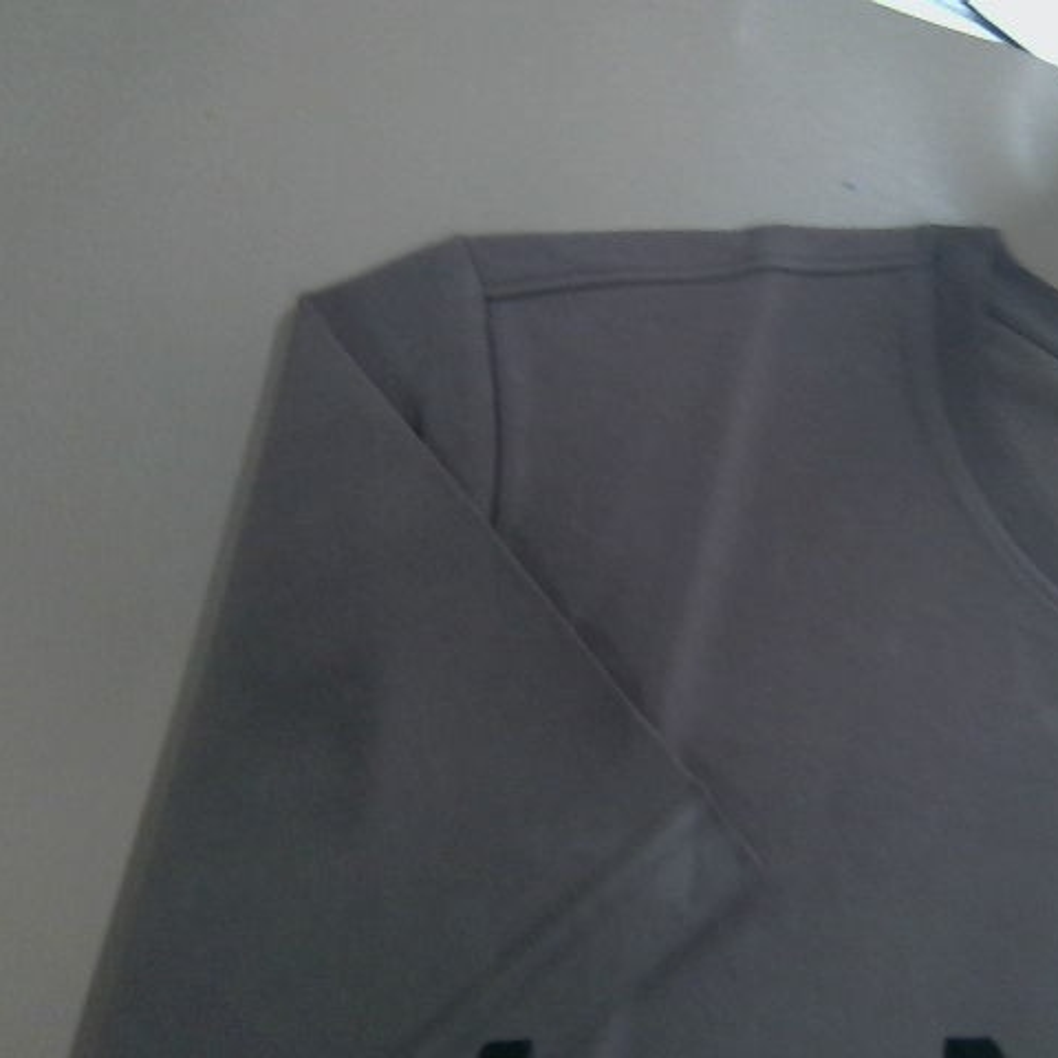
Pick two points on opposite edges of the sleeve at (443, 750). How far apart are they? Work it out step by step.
Real size ≈ 12.7 cm
Edges: (202, 678), (738, 840)
Size in pixels = √((738 − 202)² + (840 − 678)²) = 560 px
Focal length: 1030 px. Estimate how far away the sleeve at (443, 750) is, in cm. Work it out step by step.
Distance = focal length × real size / size in pixels = 1030 × 12.7 / 560 = 23.4 cm
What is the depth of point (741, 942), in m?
0.24
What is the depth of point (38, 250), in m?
0.23
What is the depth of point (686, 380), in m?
0.27
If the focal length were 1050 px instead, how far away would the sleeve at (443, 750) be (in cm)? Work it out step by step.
Distance = focal length × real size / size in pixels = 1050 × 12.7 / 560 = 23.8 cm
